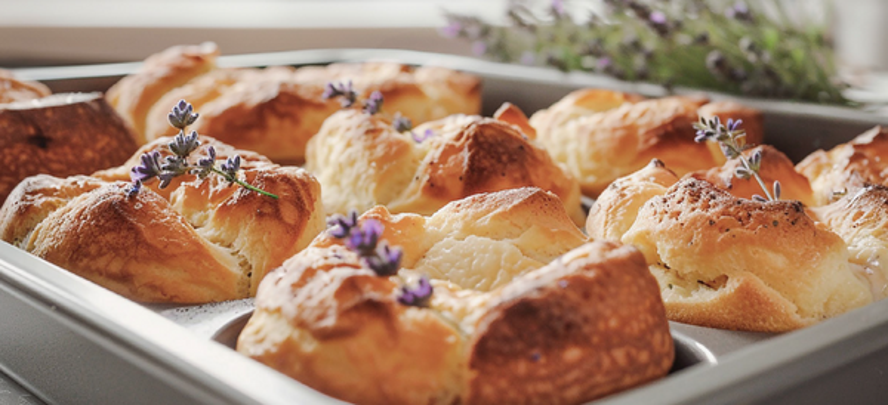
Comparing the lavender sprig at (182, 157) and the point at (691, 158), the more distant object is the point at (691, 158).
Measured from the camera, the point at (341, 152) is 43.7cm away.
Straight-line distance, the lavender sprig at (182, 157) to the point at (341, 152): 8.4cm.
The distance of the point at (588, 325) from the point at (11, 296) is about 13.9cm.
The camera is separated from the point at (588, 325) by 28.8cm.
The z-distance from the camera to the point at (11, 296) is 32.6cm.
